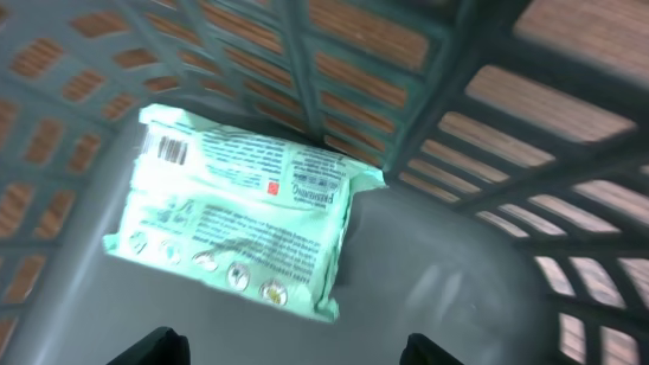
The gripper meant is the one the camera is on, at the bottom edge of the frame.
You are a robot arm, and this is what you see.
Input: Give the lateral move that would center the gripper on the bag @ column 238, row 206. (Unit: millimetres)
Output: 24 mm to the left
Input: Give the lateral move that would center the gripper on the white barcode label @ column 165, row 147. (Unit: millimetres)
Output: 63 mm to the left
Input: Measure how far the white barcode label @ column 165, row 147 sits above or below the gripper's centerline in the wrist view. (Unit: millimetres)
Output: 18 mm up
Input: Give the along-axis distance from the fingertip plane to the bag @ column 238, row 206. (Unit: millimetres)
Output: 94 mm
Input: Tell me how much farther the gripper must advance to line up with the white barcode label @ column 165, row 147. (Unit: millimetres)
Output: 117 mm
